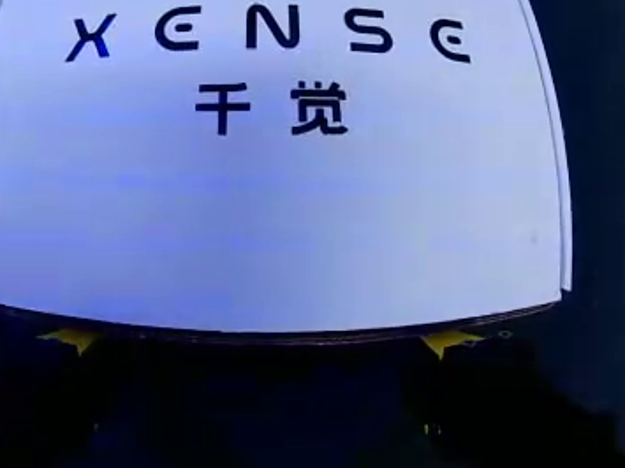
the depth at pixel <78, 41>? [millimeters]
71 millimeters

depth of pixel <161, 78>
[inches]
2.9 inches

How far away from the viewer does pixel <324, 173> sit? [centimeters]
8.1 centimeters

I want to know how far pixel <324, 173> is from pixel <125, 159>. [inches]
1.8 inches

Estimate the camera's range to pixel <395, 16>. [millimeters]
84 millimeters

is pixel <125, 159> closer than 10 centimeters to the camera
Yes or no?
Yes

